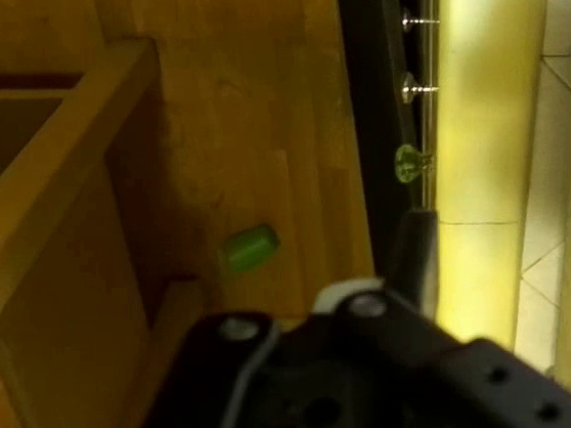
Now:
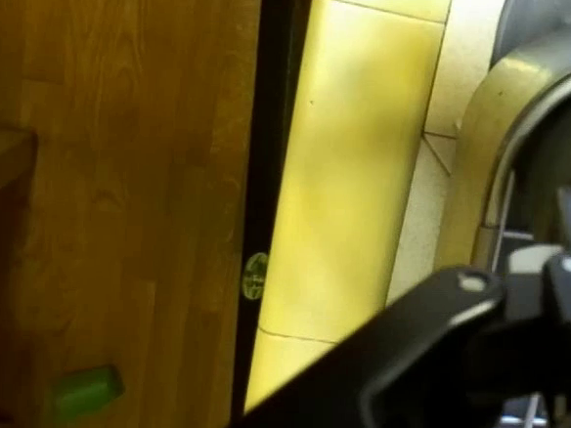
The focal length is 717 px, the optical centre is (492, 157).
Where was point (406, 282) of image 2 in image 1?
[544, 169]
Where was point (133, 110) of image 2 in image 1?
[230, 3]
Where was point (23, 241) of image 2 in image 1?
[168, 133]
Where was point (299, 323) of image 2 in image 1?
[468, 214]
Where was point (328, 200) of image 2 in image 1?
[476, 122]
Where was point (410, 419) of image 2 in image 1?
on the gripper
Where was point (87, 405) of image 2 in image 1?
[255, 257]
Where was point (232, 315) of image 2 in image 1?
[356, 169]
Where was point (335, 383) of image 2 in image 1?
on the gripper
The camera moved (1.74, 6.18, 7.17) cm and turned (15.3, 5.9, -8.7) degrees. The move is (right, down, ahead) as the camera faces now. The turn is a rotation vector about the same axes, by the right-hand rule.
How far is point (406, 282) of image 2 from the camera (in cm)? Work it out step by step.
Same point in image 1: (544, 169)
Lens distortion: small
Without the rotation = (544, 169) rotated by (-15.3, -5.9, 8.7) degrees = (453, 368)
Disparity in y = 368 - 282 = 86 px
Pixels from centre = 368 - 157 = 211 px
Depth = (focal length × move down - pixels from centre × move ahead) / disparity = (717 × 6.18 - 211 × 7.17) / 86 = (4431.06 - 1512.87) / 86 = 2918.19 / 86 = 33.9 cm
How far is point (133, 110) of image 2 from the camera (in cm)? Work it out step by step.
Same point in image 1: (230, 3)
Lens distortion: small
Without the rotation = (230, 3) rotated by (-15.3, -5.9, 8.7) degrees = (164, 150)
Disparity in y = 150 - 110 = 40 px
Pixels from centre = 150 - 157 = -7 px
Depth = (focal length × move down - pixels from centre × move ahead) / disparity = (717 × 6.18 - (-7) × 7.17) / 40 = (4431.06 - (-50.19)) / 40 = 4481.25 / 40 = 112.0 cm
